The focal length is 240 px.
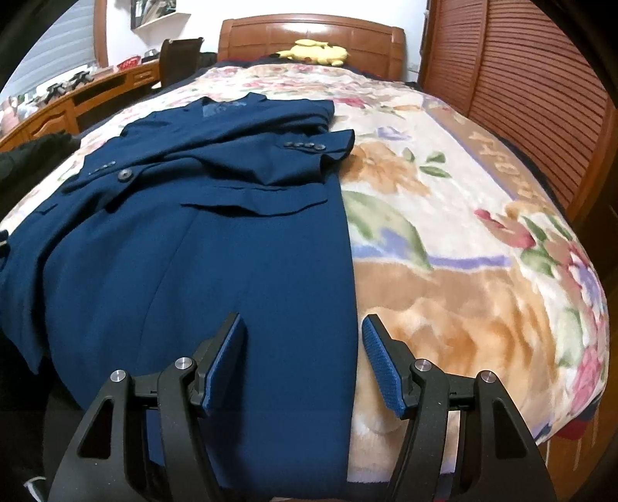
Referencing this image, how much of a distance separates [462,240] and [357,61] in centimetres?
183.4

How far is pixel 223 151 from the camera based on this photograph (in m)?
0.247

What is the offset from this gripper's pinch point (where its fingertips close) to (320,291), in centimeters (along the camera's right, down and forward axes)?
(0.9, -1.6, 0.5)

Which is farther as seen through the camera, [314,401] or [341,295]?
[341,295]

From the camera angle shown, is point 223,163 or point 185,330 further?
point 223,163

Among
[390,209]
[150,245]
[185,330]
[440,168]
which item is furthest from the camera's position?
[440,168]

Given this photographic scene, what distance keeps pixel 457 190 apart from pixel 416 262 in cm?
18.5

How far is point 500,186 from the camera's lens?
0.269 metres

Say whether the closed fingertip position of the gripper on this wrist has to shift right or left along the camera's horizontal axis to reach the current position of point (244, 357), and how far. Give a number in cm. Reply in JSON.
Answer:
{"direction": "left", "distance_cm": 3.0}

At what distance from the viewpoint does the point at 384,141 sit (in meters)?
0.362

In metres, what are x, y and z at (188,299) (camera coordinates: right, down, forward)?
(-0.067, 0.026, 0.128)

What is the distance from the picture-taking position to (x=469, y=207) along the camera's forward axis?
0.235 metres

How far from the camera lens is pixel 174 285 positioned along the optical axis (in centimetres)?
13.2

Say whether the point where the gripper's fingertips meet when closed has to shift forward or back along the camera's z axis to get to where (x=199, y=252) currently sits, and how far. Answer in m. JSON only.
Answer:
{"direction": "forward", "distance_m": 0.024}

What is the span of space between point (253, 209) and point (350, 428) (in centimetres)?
16.7

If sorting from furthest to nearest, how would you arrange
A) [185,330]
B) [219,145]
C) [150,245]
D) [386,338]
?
[219,145]
[150,245]
[185,330]
[386,338]

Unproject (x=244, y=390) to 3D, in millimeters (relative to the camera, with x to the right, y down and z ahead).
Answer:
(-27, 64, 98)

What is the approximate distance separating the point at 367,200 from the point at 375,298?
0.113 metres

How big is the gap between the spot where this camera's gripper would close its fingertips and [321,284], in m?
0.024

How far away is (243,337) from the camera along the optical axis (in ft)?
0.371

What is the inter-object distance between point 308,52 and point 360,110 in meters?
1.222

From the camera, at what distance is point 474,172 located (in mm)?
299

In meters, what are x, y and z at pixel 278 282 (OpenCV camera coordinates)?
(-0.014, 0.015, 0.141)

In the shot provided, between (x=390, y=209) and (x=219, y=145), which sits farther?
(x=219, y=145)

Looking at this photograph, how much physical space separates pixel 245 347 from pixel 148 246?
10.4cm

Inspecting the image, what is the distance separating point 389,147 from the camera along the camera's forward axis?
345 mm

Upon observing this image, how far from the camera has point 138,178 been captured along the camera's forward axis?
0.651ft
